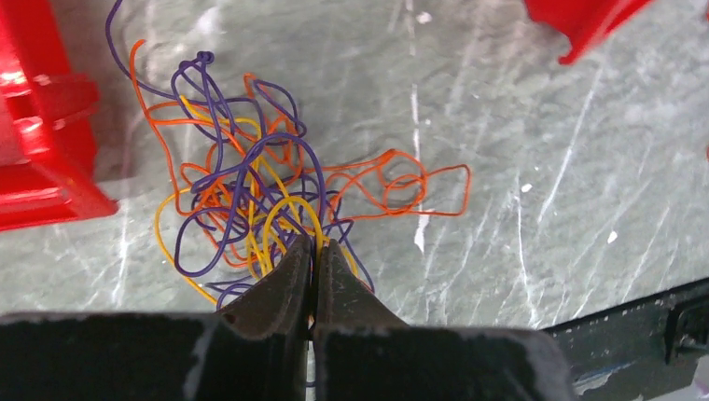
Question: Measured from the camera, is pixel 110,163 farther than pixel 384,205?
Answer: no

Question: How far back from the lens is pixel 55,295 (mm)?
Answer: 218 millimetres

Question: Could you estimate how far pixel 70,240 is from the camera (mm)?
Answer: 212 millimetres

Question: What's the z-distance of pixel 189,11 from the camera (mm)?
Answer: 196 millimetres

